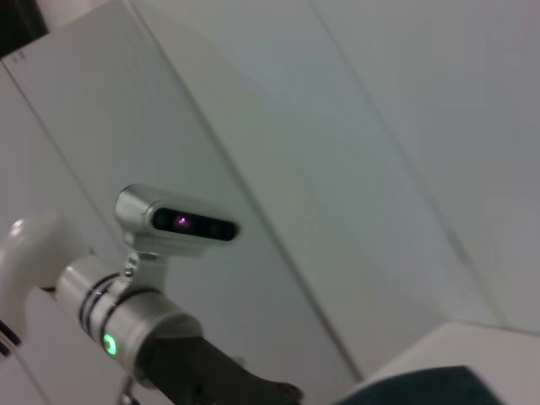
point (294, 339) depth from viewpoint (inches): 51.9
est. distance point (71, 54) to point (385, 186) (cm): 96.5
